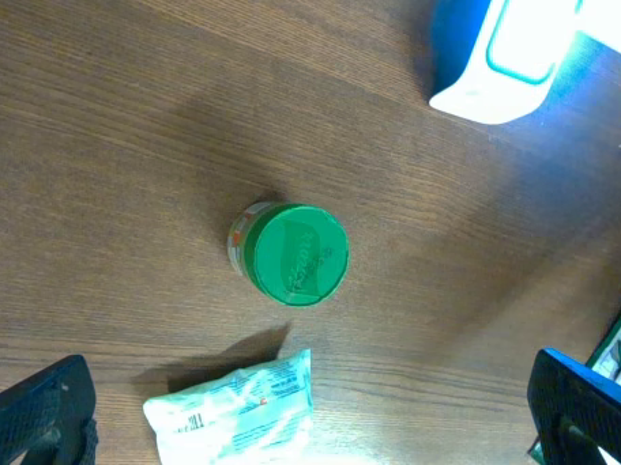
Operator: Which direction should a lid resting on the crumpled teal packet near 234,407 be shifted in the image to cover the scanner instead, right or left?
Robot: right
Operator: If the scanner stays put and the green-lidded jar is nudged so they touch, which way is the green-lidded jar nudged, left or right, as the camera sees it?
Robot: right
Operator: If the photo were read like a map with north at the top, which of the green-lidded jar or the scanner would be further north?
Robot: the scanner
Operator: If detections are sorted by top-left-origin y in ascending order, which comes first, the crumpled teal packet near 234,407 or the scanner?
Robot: the scanner
